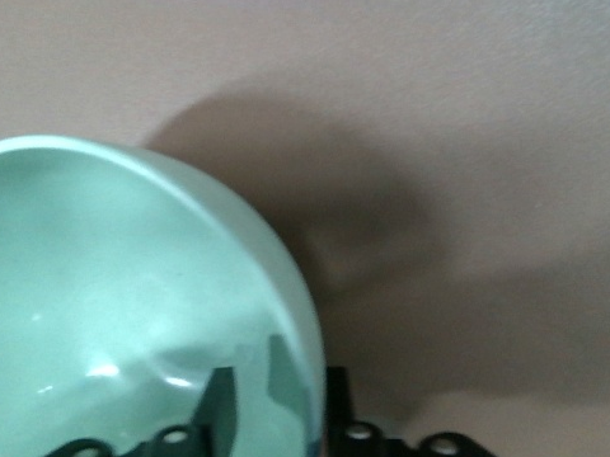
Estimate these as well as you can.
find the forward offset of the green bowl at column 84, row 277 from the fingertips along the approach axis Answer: 0.019 m
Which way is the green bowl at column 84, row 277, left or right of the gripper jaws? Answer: left
